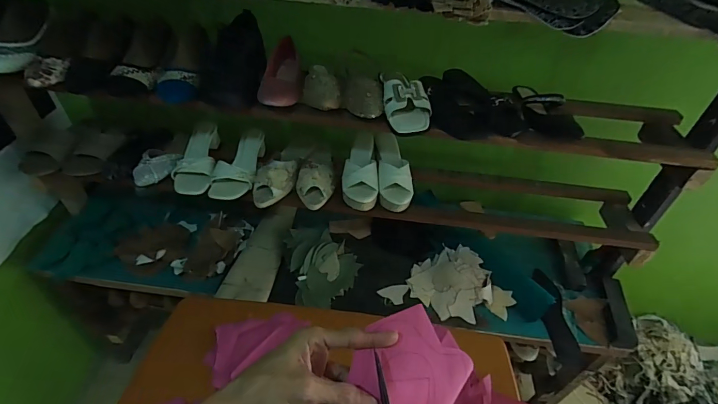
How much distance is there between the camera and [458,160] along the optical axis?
1204mm

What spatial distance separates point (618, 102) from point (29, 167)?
1.414 meters

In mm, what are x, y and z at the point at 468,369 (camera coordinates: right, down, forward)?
(116, 177, 414)

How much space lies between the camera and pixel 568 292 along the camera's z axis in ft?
3.517

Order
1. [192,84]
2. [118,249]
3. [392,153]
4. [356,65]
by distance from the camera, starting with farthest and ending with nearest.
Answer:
[118,249], [392,153], [356,65], [192,84]

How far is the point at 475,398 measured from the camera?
739mm

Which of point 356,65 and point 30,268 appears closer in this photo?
point 356,65

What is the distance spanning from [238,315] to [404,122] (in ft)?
1.742

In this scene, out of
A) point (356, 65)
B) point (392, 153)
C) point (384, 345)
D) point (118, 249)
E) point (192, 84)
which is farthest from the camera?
point (118, 249)

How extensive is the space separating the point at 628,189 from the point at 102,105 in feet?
4.799

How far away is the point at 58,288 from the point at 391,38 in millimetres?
1094

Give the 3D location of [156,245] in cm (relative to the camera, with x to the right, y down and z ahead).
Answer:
(-55.7, 11.9, 107.6)

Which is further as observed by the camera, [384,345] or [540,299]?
[540,299]

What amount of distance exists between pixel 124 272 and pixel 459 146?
0.994 m

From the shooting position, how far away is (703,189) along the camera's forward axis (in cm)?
150.0

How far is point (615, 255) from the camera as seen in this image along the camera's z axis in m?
1.050

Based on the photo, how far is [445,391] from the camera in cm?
40.0

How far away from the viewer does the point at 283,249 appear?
1.027 m

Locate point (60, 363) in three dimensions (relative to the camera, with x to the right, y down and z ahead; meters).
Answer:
(-0.875, 0.475, 1.148)

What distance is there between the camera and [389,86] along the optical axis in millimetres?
771

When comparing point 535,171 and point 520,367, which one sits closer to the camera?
point 535,171

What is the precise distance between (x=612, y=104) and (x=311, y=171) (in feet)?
2.436

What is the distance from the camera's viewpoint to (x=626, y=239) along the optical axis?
36.40 inches
